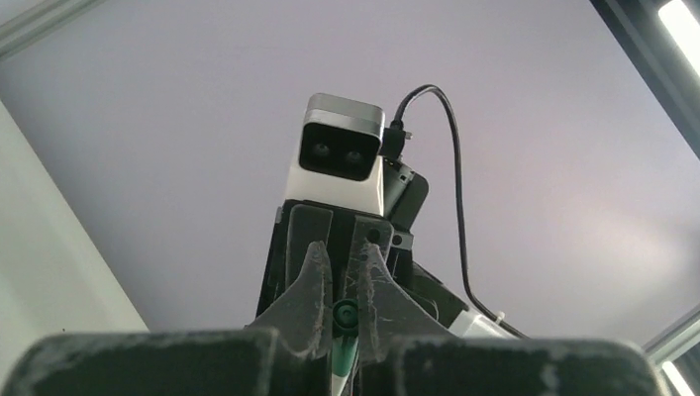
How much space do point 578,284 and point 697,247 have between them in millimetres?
226

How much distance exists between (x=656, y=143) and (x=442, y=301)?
659mm

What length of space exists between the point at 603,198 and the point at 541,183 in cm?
11.4

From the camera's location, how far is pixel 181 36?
2.441 feet

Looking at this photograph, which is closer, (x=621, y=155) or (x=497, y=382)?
(x=497, y=382)

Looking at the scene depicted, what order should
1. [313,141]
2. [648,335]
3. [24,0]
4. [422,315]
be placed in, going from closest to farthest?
[422,315]
[313,141]
[24,0]
[648,335]

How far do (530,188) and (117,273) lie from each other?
0.709m

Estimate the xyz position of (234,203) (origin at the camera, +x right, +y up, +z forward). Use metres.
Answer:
(-0.195, -0.009, 0.718)

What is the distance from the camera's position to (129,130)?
72.1cm

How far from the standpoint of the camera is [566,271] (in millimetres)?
723

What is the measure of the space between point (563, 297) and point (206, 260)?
0.608m

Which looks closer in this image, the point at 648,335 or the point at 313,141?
the point at 313,141

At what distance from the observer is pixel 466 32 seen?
762 mm

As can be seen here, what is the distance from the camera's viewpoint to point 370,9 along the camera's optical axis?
0.761 metres

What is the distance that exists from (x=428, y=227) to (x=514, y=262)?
161mm

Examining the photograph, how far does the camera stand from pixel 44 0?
2.098 ft

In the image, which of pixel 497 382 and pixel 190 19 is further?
pixel 190 19

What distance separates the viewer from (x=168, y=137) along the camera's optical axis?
724mm

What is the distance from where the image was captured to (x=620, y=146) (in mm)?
748

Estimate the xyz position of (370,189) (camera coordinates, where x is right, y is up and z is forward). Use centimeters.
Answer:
(1.2, 0.5, 24.6)

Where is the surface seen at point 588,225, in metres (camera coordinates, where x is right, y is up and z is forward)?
(0.415, -0.047, 0.732)

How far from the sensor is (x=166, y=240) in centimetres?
70.4

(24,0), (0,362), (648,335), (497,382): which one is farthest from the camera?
(648,335)
